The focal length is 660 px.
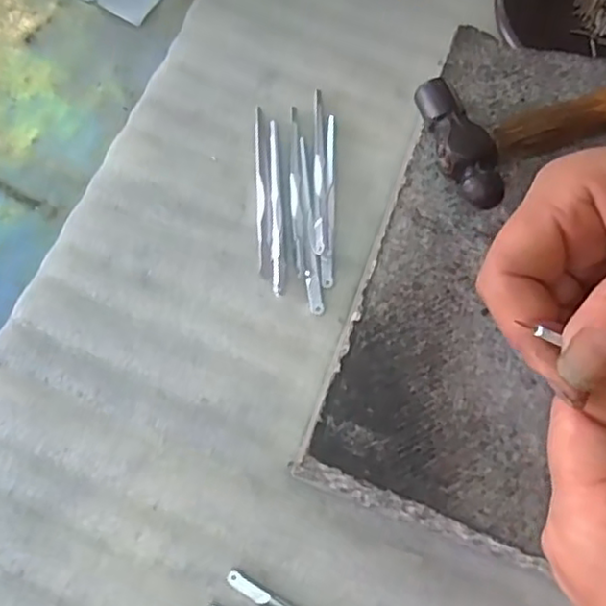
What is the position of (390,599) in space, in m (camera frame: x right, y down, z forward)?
(0.039, 0.133, 0.305)

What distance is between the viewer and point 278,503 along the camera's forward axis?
0.313 m

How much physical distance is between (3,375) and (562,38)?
370mm

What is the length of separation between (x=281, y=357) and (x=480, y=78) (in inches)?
6.73

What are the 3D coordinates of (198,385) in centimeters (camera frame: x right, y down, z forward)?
(-5.2, 4.0, 32.7)

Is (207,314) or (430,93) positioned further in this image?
(207,314)

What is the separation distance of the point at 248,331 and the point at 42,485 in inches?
4.69

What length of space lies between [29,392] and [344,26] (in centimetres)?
27.3

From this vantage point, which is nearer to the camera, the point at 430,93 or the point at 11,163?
the point at 430,93

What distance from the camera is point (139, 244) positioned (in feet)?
1.134

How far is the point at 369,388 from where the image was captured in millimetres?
275

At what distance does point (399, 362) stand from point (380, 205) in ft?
0.367

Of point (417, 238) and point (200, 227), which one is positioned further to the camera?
point (200, 227)

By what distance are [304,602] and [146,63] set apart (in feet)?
0.981

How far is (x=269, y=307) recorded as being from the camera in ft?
1.108

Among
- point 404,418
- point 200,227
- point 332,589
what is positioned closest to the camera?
point 404,418

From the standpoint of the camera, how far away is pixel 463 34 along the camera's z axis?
32.7 centimetres

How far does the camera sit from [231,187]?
35.8 centimetres

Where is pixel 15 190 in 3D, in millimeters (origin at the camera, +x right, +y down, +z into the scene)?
(-157, -62, 354)

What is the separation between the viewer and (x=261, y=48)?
1.245 ft

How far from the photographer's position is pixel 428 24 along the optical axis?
0.393 meters

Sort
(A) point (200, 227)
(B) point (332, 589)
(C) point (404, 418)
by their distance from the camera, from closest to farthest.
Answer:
(C) point (404, 418)
(B) point (332, 589)
(A) point (200, 227)

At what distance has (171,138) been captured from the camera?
0.362m
